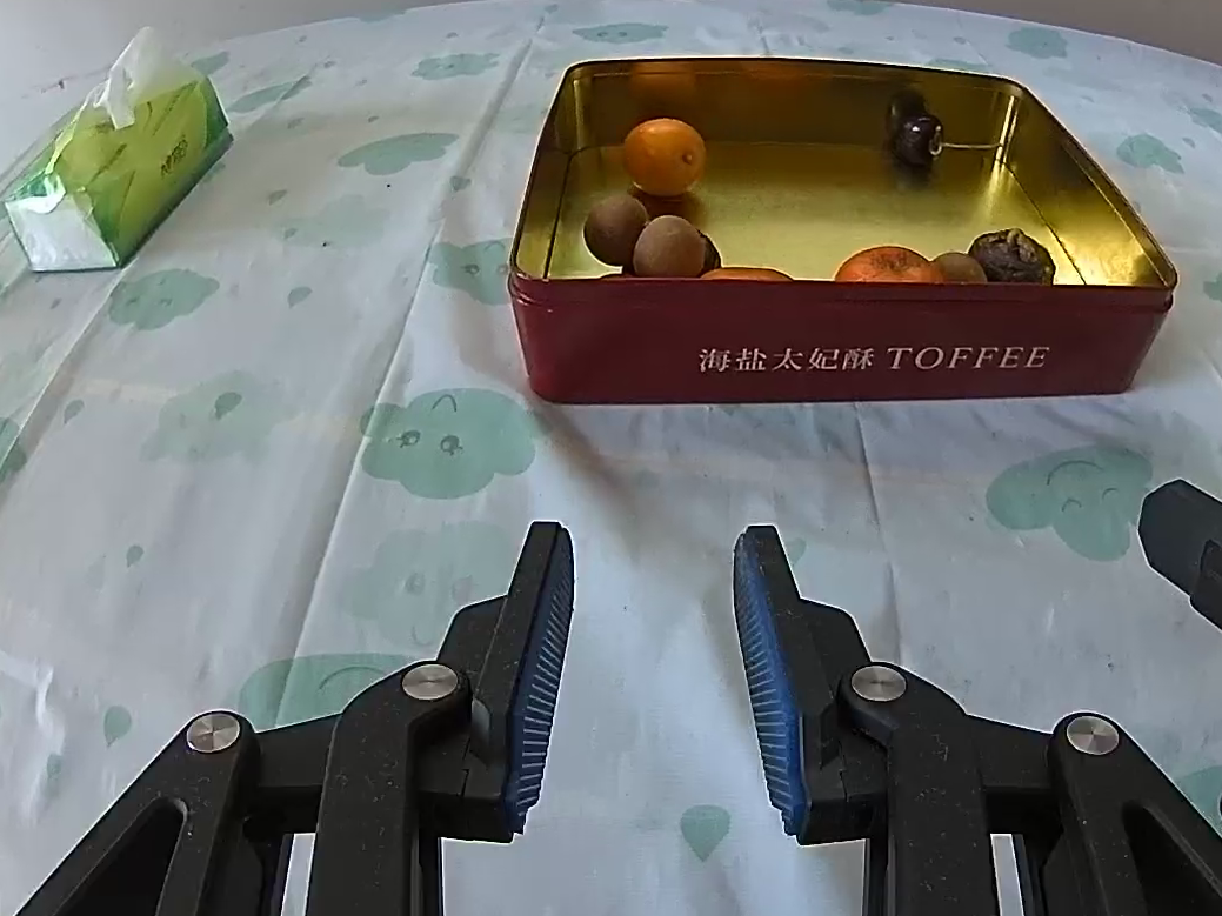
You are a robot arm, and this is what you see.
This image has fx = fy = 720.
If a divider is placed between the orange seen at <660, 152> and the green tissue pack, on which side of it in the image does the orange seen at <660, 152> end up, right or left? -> right
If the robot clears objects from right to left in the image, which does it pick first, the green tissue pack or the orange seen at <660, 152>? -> the orange
